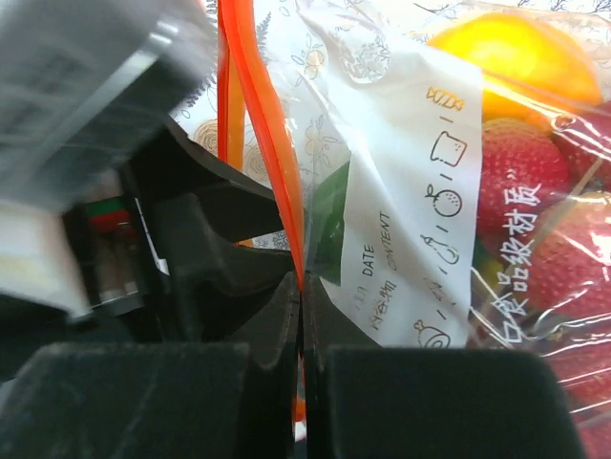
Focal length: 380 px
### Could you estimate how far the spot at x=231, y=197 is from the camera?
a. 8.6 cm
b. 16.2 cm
b

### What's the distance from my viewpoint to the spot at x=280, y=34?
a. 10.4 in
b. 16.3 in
a

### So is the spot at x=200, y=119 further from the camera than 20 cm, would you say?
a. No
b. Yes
b

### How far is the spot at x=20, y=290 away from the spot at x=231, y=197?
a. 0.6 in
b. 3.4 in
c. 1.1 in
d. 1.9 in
b

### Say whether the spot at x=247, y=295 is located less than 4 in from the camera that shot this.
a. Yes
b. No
b

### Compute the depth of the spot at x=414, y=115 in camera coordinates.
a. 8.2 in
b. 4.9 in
b

